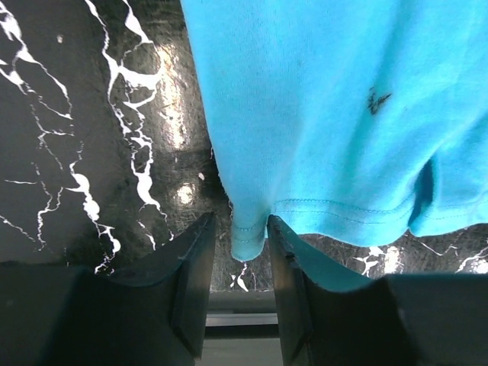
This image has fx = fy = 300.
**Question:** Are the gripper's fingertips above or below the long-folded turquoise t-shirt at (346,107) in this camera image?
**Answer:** Below.

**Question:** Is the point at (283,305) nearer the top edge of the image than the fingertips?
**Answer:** No.

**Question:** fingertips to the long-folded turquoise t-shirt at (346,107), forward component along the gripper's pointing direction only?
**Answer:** Roughly 3.0 cm.

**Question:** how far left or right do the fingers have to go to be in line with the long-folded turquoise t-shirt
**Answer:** Right: 4.7 cm.

